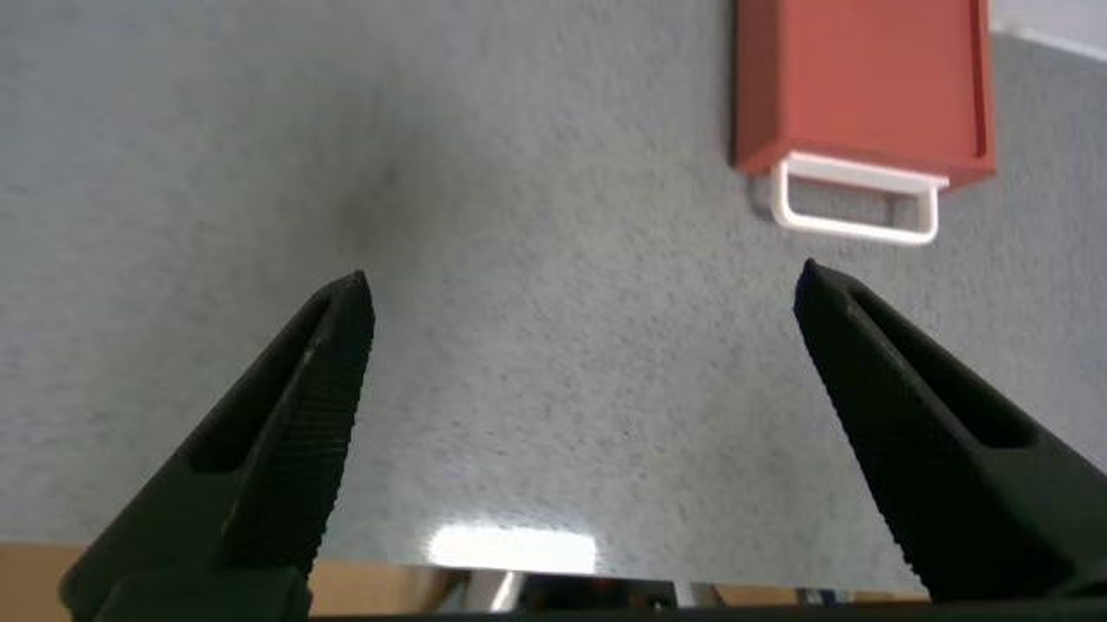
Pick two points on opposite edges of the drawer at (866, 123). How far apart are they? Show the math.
Actual size ≈ 20.8 cm
Endpoints: (732, 123), (993, 123)
Apparent size = 993 - 732 = 261 px
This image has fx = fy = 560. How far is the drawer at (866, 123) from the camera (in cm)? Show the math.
Distance from the camera = focal length * actual size / apparent size = 560 * 20.8 / 261 = 44.6 cm
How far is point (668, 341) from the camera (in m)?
0.458
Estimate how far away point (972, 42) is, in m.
0.473
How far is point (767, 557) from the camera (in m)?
0.448
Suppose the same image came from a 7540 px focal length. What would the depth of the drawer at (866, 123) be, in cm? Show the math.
Distance from the camera = focal length * actual size / apparent size = 7540 * 20.8 / 261 = 600.9 cm
